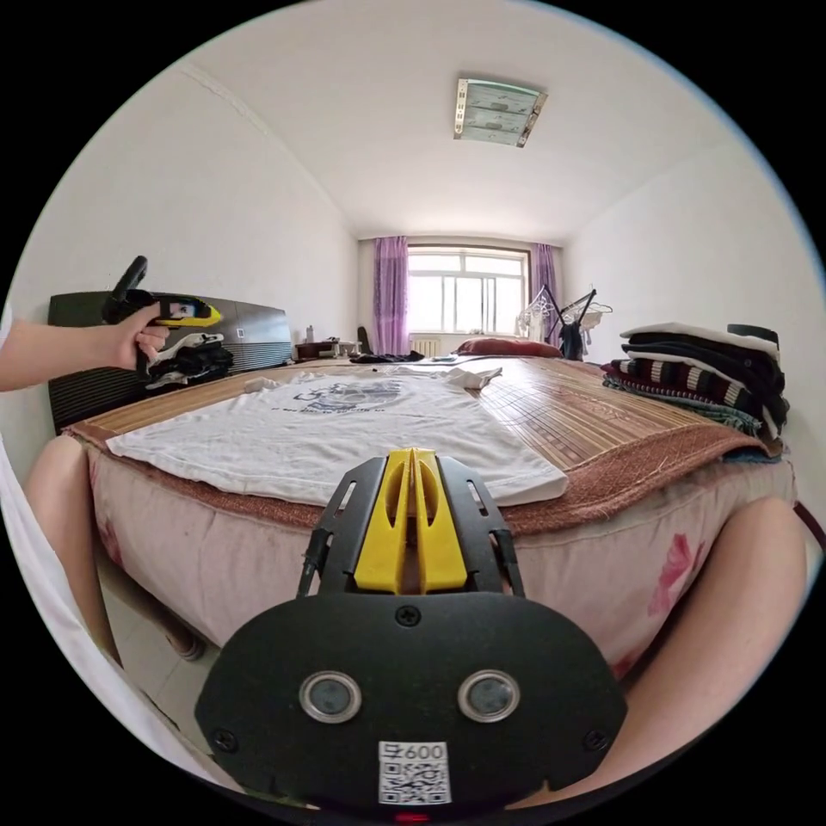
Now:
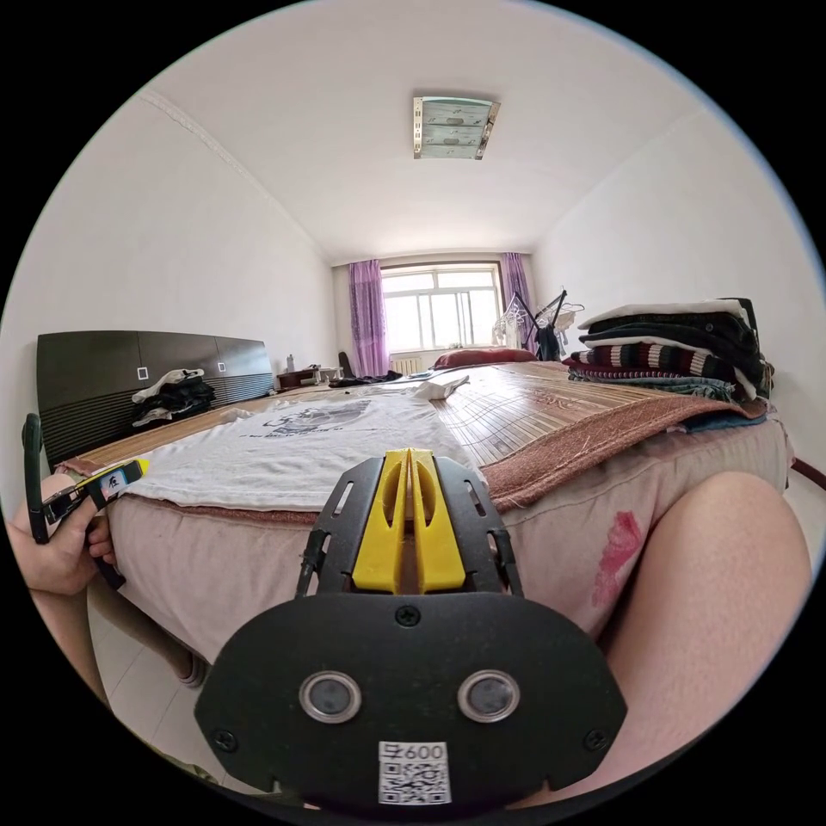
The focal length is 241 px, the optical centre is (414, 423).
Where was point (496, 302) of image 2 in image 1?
[522, 292]
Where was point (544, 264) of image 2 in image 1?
[575, 260]
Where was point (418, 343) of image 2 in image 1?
[439, 325]
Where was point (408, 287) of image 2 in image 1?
[434, 267]
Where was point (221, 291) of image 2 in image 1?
[245, 256]
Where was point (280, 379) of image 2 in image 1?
[299, 349]
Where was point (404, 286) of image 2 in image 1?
[431, 265]
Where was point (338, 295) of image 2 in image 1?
[362, 269]
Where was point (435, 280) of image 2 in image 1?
[463, 264]
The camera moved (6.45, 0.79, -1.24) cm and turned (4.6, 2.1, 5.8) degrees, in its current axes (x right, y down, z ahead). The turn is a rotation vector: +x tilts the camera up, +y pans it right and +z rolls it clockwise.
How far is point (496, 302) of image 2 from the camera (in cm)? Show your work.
In image 1: (522, 292)
Lens distortion: too large to triangulate
Depth ≈ 454.7 cm
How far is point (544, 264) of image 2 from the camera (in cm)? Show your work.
In image 1: (575, 260)
Lens distortion: too large to triangulate
Depth ≈ 352.8 cm
